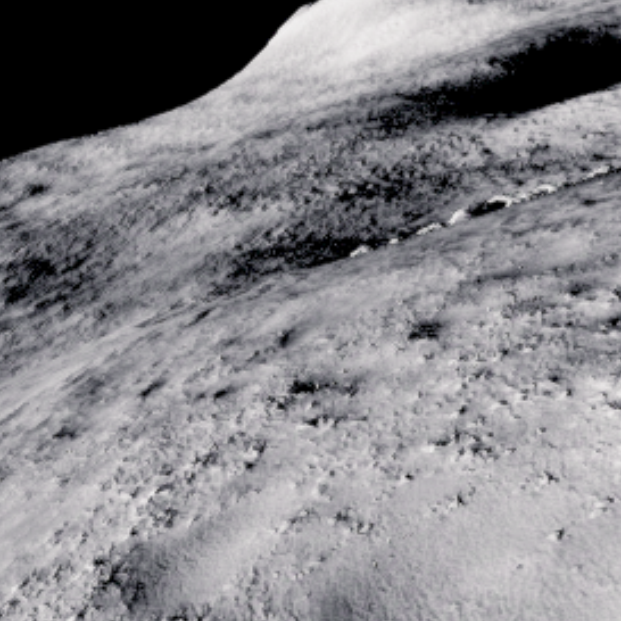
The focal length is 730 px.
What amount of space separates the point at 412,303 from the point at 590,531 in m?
4.69

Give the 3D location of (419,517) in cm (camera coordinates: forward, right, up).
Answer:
(300, 44, -80)

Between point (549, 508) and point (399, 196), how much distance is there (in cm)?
4607

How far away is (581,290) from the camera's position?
5.09 m

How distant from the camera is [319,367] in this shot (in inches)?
240

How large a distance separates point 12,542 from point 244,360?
9.83 feet

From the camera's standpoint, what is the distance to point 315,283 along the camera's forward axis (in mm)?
12180

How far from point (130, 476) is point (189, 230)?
5775 cm

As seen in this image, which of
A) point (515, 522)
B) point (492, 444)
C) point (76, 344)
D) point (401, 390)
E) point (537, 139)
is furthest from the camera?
point (537, 139)

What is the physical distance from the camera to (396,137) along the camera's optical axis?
239ft

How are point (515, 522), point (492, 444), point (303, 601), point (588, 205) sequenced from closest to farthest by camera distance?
point (515, 522) < point (303, 601) < point (492, 444) < point (588, 205)

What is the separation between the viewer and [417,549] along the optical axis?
2.78 m

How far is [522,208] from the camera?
11710 mm

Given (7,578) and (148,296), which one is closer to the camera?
(7,578)

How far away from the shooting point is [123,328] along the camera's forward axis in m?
30.1

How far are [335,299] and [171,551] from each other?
5571mm

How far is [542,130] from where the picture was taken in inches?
2037

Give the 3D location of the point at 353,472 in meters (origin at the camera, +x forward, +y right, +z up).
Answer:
(3.74, 0.23, -0.78)

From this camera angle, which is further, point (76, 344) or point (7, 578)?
point (76, 344)

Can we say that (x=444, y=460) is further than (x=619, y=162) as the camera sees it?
No

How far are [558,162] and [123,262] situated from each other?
33906mm

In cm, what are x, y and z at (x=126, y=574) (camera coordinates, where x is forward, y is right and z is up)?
(385, -89, -127)

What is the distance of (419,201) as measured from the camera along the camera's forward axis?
43823mm
